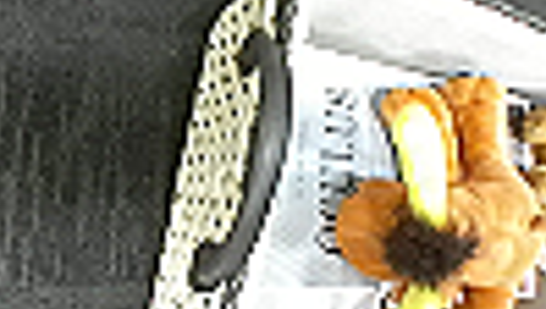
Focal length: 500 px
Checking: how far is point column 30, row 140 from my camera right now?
37.8 cm

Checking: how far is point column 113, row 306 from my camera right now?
39.6 cm

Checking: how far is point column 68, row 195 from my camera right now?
38.6 cm

